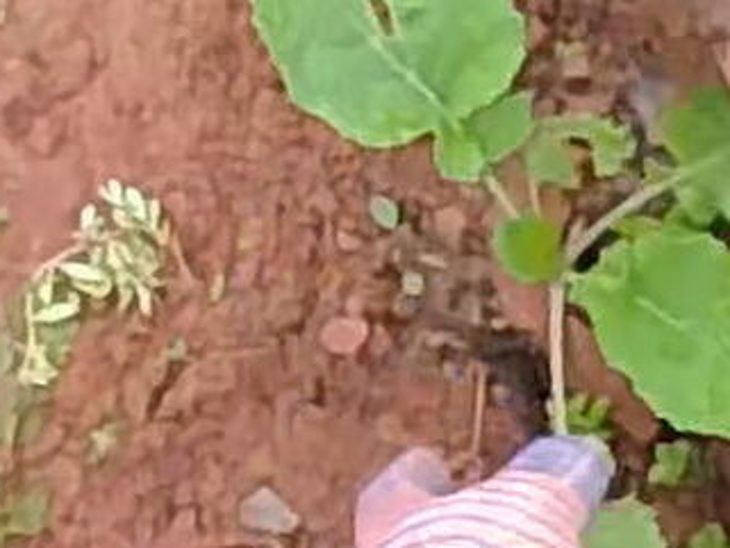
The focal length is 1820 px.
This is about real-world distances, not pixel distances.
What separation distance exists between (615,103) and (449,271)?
88mm

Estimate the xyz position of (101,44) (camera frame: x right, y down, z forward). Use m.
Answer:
(-0.109, -0.095, 0.755)

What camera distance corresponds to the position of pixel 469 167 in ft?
1.77

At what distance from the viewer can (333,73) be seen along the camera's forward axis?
1.718 feet

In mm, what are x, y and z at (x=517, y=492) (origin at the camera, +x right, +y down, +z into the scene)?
(36, 51, 430)

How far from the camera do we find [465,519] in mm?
419

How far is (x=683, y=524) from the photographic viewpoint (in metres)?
0.59

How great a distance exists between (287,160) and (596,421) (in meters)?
0.16

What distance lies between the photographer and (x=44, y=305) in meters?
0.71

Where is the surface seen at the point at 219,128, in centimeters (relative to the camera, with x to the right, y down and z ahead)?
(-5.7, -5.7, 71.0)

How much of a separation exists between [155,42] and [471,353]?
0.695 ft

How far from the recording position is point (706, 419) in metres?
0.51

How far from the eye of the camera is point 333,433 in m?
0.63

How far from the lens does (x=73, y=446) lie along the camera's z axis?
2.234 ft

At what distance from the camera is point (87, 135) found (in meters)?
0.74
